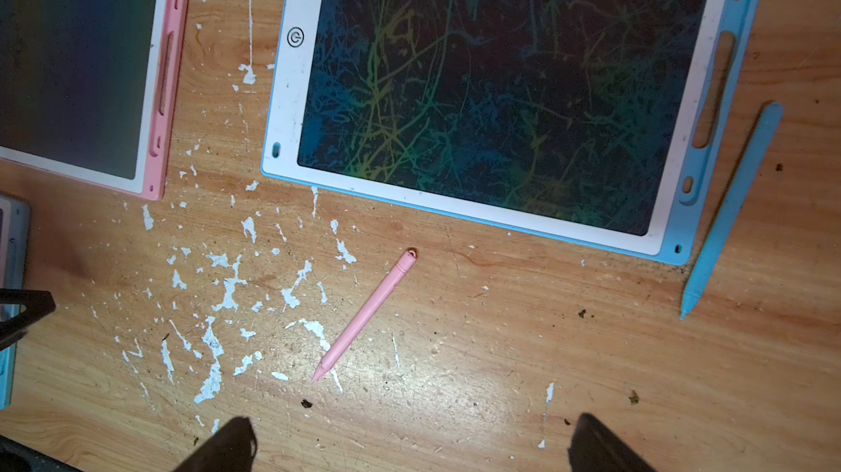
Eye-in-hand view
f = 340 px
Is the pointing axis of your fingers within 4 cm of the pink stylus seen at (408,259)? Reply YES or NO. YES.
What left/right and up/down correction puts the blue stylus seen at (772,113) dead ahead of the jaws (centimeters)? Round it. 19 cm to the right / 7 cm up.
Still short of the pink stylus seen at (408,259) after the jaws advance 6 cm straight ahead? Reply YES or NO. YES.
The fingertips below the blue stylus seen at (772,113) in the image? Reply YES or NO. YES.
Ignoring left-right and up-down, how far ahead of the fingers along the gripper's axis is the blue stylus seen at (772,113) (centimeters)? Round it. ~13 cm.
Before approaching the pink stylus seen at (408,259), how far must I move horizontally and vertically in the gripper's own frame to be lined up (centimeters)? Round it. 1 cm to the left / 2 cm down.
